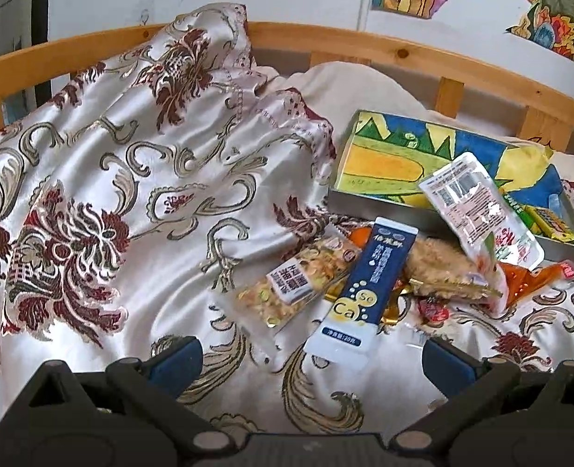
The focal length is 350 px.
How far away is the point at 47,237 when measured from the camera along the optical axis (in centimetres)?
21.6

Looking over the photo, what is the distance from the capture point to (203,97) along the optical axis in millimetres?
474

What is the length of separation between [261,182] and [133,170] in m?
0.140

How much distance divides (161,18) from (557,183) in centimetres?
92.4

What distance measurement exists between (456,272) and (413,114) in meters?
0.371

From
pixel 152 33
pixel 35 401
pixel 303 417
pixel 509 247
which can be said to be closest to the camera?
pixel 35 401

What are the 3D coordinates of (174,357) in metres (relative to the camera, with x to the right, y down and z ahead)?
(-0.040, 0.042, 0.110)

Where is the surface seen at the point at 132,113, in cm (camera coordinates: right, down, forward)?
(-16.5, -12.9, 32.7)

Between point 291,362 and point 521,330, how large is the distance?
20.2cm

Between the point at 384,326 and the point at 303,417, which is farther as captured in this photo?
the point at 384,326

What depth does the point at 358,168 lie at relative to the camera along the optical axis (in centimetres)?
48.0

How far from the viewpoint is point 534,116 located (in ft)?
1.737

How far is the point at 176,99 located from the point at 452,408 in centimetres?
45.8

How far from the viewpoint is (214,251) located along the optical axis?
26.3cm

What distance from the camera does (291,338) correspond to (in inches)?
9.59

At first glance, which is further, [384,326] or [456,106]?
[456,106]

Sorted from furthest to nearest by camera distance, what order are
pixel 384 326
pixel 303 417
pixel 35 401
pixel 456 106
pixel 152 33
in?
1. pixel 456 106
2. pixel 152 33
3. pixel 384 326
4. pixel 303 417
5. pixel 35 401

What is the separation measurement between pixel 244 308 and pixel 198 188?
7.64 inches

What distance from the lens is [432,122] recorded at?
57.5cm

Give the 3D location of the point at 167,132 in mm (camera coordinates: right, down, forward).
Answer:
(-155, -132, 416)

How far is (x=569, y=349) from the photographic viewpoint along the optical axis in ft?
0.695

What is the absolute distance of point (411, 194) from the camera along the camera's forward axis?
0.437m

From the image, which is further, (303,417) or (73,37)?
(73,37)
